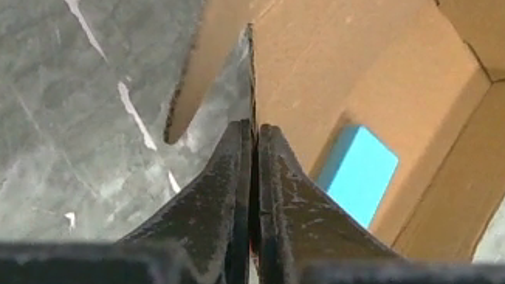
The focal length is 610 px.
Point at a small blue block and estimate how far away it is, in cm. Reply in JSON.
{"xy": [360, 168], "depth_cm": 27.2}
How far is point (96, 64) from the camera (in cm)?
24.1
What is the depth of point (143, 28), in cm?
25.3
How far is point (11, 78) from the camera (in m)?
0.223
